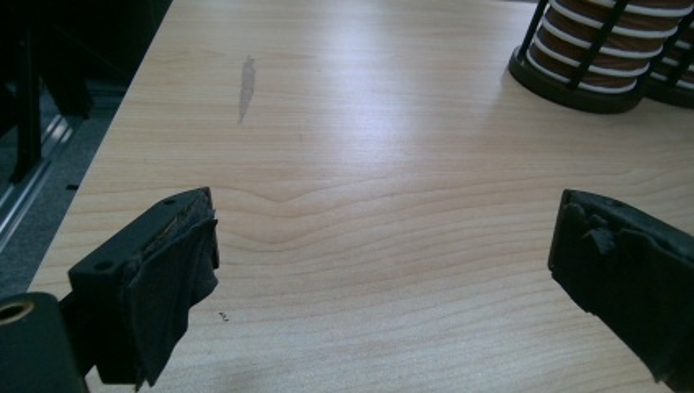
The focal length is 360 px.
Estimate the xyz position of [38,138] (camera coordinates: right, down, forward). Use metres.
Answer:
(-0.911, -0.173, 1.040)

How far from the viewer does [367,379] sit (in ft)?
0.394

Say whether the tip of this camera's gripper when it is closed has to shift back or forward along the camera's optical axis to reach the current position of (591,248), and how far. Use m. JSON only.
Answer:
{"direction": "back", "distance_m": 0.035}

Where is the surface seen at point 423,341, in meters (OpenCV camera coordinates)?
(0.028, 0.054, 0.131)

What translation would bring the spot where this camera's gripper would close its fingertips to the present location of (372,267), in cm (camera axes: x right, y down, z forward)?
(0.1, 2.3, 3.9)

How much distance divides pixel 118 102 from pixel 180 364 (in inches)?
57.77

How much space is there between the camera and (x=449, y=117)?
0.248 metres

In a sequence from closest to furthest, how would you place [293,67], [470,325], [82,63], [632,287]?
[632,287] → [470,325] → [293,67] → [82,63]

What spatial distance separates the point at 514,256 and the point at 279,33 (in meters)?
0.271

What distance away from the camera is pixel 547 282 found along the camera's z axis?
156 mm

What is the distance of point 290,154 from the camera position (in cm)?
20.0

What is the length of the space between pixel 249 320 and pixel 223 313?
1.0 centimetres

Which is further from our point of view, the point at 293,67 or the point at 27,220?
the point at 27,220

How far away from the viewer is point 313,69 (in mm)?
276

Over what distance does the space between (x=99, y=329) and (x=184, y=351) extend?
0.221 feet

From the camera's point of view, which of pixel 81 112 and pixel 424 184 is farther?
pixel 81 112

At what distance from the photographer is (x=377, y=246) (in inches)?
6.34

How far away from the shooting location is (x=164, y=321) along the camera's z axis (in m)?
0.070

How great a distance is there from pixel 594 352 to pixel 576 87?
21.5cm

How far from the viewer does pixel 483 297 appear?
14.8 centimetres

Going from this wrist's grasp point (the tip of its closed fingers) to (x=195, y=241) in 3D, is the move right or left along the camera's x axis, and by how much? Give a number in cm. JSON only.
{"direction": "left", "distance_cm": 4.3}

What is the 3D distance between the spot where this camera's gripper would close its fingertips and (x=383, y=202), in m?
0.068

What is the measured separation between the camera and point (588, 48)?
254mm

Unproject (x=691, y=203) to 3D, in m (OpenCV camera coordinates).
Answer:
(0.202, 0.004, 0.207)

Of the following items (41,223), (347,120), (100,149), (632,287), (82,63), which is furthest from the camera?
(82,63)

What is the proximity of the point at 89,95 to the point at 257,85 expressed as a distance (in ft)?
4.294
